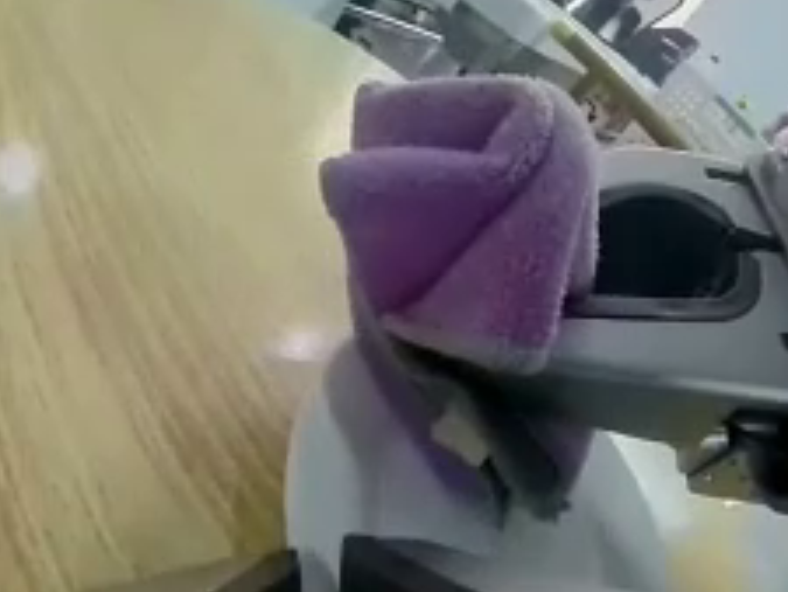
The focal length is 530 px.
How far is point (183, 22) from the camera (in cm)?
26.0
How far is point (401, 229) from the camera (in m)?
0.113
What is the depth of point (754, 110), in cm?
379.4
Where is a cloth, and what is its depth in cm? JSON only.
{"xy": [467, 208], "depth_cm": 10.4}
